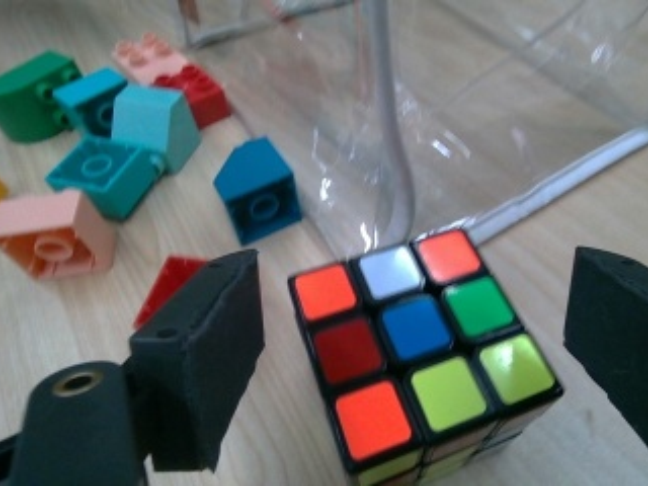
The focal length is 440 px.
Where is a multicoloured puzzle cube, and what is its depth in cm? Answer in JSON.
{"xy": [438, 379], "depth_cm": 10.5}
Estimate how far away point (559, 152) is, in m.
0.242
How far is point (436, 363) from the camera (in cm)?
10.8
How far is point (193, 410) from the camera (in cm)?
6.5
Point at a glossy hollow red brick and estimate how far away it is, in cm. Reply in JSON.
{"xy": [193, 82], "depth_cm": 24.7}
